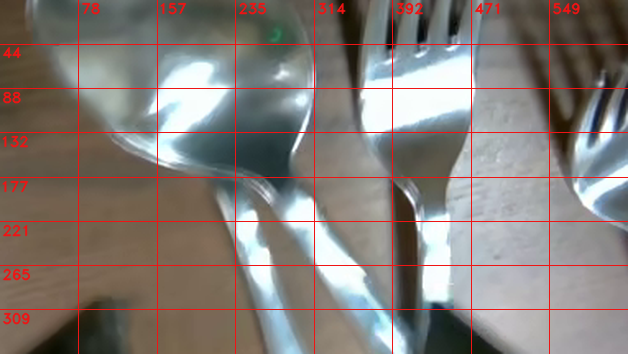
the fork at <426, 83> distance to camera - 122 millimetres
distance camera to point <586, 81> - 131 millimetres
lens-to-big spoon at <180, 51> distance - 80 millimetres
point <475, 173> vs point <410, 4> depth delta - 31 millimetres
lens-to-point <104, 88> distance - 81 millimetres
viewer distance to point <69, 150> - 116 millimetres
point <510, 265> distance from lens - 164 millimetres
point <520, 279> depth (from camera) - 168 millimetres
